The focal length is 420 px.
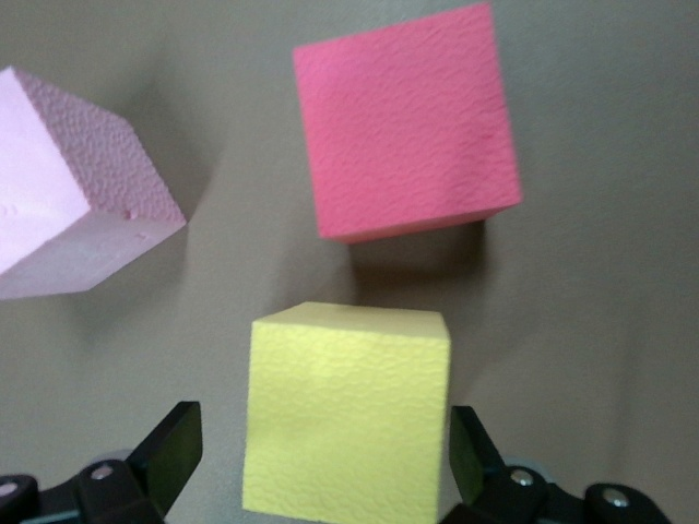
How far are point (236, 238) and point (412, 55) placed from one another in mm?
113

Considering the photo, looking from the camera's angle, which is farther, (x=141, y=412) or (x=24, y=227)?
(x=141, y=412)

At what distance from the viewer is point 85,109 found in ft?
0.567

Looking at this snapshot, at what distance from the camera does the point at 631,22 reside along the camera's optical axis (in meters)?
0.169

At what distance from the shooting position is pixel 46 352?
0.699 ft

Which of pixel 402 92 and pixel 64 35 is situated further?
pixel 64 35

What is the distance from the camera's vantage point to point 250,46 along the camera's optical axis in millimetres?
194

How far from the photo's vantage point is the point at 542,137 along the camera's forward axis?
17.5 cm

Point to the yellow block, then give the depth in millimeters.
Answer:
(347, 409), 125 millimeters

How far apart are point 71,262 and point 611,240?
219 mm

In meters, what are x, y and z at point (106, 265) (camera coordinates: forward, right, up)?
(0.192, -0.113, 0.000)

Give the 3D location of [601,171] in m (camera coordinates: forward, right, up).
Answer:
(0.172, 0.102, 0.039)

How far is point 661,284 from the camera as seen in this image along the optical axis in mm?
169

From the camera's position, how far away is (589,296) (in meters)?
0.173

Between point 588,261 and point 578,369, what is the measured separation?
0.045 m

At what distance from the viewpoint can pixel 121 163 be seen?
0.176 metres

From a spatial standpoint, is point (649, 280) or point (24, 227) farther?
point (649, 280)

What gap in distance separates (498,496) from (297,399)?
6.0 centimetres
